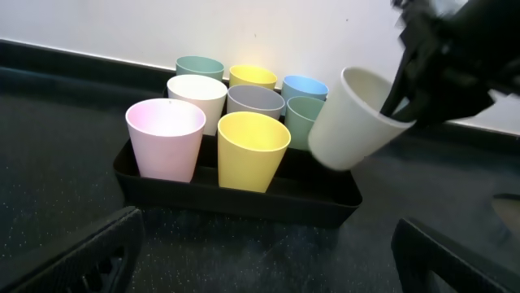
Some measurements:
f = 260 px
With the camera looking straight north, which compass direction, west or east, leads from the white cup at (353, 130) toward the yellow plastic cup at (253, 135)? West
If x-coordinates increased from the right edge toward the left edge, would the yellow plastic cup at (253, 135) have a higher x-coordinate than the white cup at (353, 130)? Yes
